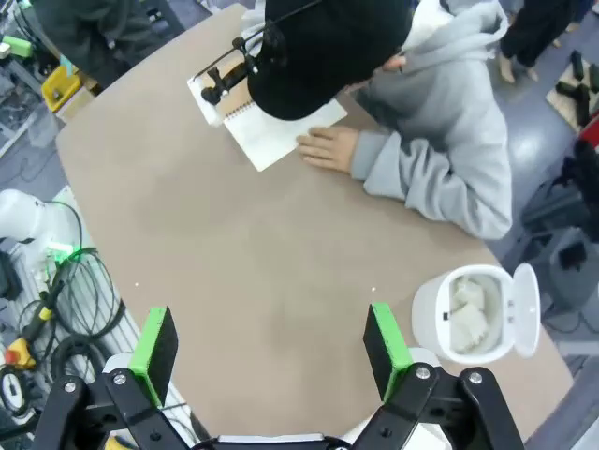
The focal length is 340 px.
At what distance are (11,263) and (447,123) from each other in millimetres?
1188

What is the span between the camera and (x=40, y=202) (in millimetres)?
651

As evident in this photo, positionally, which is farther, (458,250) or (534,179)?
(534,179)

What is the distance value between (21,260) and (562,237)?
1841 millimetres

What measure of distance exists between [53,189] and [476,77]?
213.9cm

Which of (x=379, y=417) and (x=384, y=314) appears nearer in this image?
(x=379, y=417)

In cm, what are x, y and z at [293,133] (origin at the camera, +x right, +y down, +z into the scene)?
(-1.1, -19.0, 63.6)

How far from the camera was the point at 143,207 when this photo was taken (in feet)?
2.054

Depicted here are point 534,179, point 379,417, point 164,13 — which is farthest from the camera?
point 164,13

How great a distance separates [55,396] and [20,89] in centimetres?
290.7

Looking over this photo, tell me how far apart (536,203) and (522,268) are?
53.50 inches

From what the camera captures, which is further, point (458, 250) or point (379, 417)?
point (458, 250)

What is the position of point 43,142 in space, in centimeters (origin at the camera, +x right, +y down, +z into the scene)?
(-167.6, -58.9, 173.1)

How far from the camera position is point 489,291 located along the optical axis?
0.462 metres

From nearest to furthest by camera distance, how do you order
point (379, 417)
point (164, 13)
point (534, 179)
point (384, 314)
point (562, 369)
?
point (379, 417) < point (384, 314) < point (562, 369) < point (534, 179) < point (164, 13)

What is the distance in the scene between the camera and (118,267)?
601 millimetres

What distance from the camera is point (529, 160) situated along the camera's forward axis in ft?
4.984

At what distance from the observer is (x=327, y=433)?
0.506m

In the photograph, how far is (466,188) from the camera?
1.646 ft

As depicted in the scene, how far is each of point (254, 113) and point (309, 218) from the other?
247 mm

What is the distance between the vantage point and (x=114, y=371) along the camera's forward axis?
0.096m

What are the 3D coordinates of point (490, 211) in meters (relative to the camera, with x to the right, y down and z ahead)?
(0.319, -0.036, 0.504)

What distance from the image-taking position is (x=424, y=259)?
1.843ft
